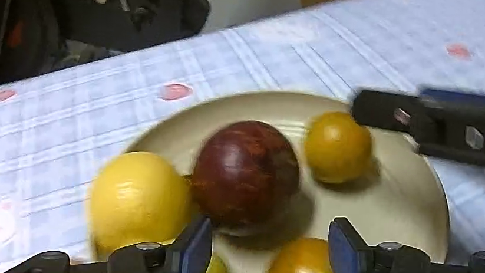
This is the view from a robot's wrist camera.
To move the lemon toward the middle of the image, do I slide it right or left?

right

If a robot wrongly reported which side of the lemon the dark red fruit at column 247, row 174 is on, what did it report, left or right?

left

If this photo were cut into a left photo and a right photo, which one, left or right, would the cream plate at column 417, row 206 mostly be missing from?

left

